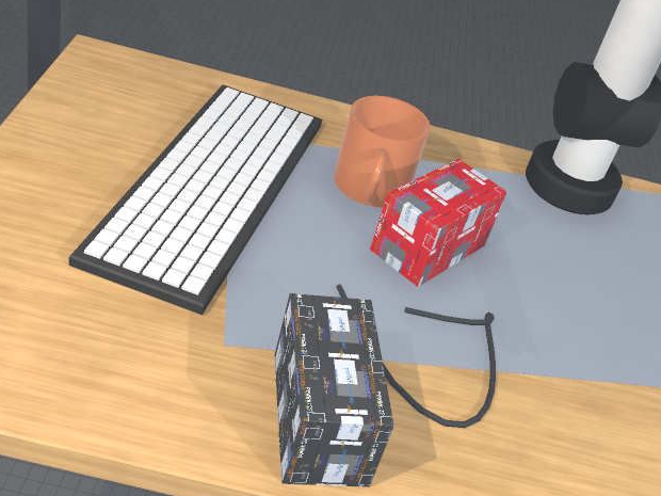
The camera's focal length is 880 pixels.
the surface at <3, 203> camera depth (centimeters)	84.5
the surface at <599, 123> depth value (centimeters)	96.3
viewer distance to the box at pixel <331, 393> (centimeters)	64.8
